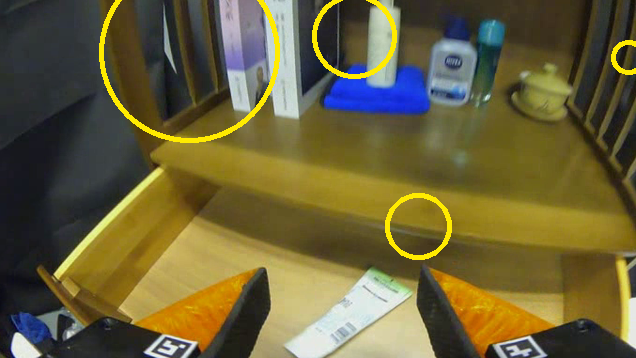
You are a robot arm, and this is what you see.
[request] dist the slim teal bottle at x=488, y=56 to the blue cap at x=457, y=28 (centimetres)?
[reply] 6.1cm
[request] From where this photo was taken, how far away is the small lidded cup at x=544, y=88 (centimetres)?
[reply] 30.8cm
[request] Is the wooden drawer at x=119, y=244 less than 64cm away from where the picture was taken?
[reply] yes
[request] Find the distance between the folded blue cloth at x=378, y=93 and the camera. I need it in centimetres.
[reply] 36.6cm
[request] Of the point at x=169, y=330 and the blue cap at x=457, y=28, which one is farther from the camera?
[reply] the blue cap at x=457, y=28
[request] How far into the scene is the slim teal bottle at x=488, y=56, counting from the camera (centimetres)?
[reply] 32.8cm
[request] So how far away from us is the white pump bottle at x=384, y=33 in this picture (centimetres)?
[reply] 36.5cm
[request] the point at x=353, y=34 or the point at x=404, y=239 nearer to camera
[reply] the point at x=404, y=239
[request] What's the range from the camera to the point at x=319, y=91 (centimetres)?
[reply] 40.7cm
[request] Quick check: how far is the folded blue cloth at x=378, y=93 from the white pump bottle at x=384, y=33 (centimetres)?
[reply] 10.3cm
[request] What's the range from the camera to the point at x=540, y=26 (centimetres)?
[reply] 32.2cm
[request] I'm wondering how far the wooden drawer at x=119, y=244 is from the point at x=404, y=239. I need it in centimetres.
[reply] 32.5cm
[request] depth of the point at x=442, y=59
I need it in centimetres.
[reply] 34.3cm
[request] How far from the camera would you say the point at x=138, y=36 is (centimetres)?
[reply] 25.6cm
